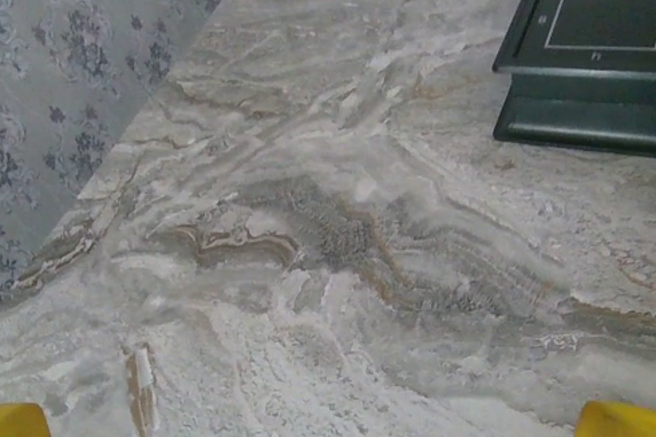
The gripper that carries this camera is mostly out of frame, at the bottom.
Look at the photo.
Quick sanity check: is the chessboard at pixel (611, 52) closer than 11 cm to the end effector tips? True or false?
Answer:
False
